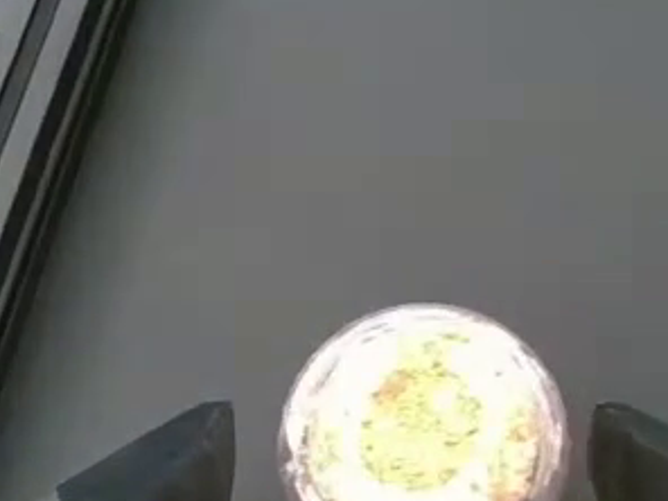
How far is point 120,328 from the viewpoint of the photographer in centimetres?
15.9

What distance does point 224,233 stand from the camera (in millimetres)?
164

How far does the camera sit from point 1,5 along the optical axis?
22.07 inches

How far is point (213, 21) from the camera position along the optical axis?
186 mm

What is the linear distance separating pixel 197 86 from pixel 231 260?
4.6cm

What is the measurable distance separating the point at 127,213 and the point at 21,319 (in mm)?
33

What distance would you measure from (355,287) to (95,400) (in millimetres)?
60

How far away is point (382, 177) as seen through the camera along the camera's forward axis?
0.164m

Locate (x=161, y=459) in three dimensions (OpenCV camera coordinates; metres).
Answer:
(-0.020, 0.024, 0.082)

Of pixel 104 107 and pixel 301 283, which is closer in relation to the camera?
pixel 301 283

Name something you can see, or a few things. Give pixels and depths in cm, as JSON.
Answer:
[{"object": "pinkish-brown lid", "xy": [423, 445], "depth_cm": 9.3}]

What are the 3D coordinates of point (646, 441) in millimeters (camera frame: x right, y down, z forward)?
(39, 24, 89)

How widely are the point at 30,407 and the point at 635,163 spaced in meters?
0.140

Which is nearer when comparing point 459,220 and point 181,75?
point 459,220

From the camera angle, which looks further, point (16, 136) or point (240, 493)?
point (16, 136)

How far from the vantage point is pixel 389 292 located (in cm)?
15.4

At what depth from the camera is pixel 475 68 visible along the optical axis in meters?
0.171

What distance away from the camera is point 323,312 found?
6.07 inches
